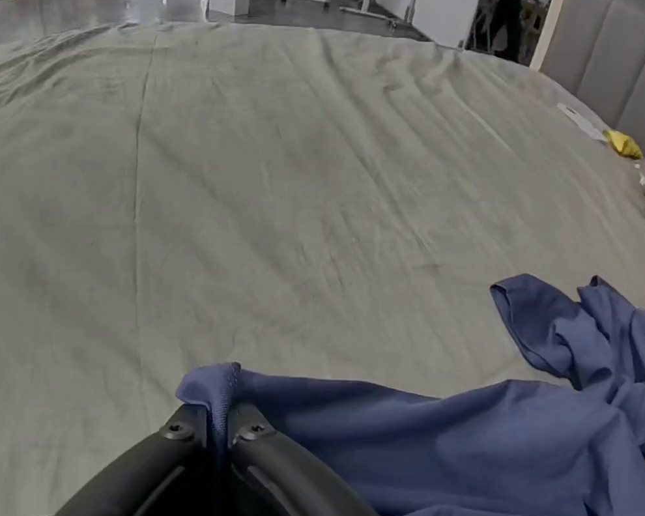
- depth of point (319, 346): 0.218 m
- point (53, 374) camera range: 0.158 m
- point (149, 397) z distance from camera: 0.170 m
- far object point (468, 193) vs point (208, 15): Point (208, 15)
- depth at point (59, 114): 0.318 m
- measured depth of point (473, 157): 0.434 m
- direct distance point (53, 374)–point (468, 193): 0.389 m
